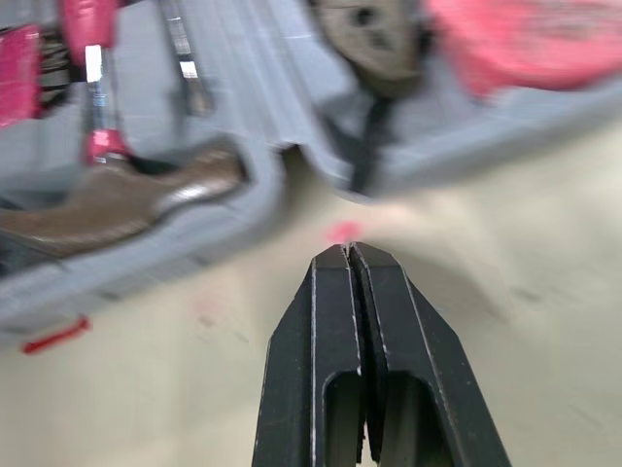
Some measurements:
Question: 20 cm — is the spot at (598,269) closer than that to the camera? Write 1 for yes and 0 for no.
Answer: 1

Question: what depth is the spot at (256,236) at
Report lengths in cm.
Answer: 10.3 cm

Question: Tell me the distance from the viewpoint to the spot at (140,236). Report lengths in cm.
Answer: 9.9 cm

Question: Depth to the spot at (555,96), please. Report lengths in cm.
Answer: 9.9 cm

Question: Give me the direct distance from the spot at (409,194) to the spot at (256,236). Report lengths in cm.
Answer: 4.5 cm

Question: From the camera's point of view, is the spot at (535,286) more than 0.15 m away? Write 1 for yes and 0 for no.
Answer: 0

